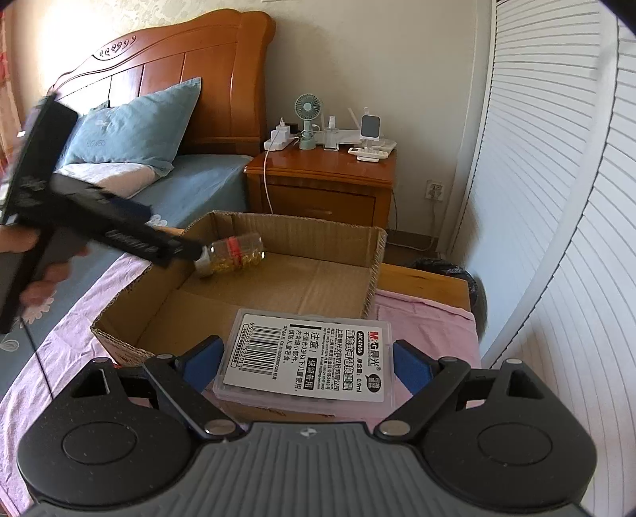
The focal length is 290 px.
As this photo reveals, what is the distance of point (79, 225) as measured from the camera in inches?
5.73

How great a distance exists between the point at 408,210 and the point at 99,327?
1.252 metres

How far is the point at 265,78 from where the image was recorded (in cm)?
101.0

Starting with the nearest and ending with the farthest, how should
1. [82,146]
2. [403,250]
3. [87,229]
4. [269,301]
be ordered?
[87,229]
[269,301]
[82,146]
[403,250]

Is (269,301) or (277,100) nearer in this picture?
(269,301)

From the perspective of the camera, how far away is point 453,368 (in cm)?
8.2

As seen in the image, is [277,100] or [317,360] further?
[277,100]

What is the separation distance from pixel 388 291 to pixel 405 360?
27.2cm

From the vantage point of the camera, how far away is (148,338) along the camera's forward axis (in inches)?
11.85

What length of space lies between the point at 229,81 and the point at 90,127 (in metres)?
0.666

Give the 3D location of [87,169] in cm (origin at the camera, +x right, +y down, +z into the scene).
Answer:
(-81.0, -38.3, 82.1)

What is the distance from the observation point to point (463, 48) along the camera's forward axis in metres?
0.749

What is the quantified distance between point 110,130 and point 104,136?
0.117ft

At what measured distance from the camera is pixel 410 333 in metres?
0.322

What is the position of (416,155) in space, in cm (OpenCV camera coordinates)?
(44.6, -48.1, 109.1)

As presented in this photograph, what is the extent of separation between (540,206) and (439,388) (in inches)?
25.32

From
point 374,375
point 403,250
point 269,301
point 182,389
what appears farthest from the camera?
point 403,250

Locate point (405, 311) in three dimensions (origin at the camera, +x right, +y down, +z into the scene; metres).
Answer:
(0.120, 0.047, 0.349)

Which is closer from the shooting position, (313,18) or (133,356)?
(133,356)

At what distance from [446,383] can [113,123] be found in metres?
1.311

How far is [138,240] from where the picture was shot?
0.175 m

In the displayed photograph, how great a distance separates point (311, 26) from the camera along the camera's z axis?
84.5 centimetres

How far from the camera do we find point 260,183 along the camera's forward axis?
0.914 m
